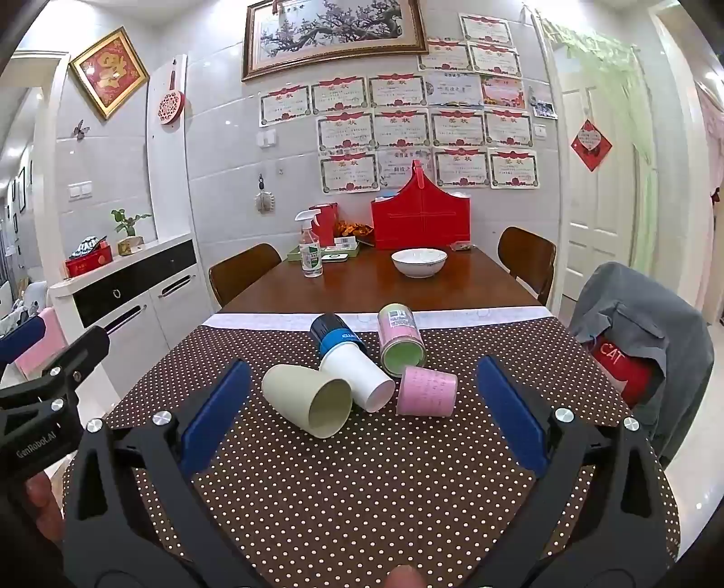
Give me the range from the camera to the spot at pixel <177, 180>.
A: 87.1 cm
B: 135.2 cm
B
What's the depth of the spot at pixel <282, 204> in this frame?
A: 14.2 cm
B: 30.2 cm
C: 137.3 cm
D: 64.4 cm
C
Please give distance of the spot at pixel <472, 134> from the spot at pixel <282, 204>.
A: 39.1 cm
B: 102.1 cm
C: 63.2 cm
B
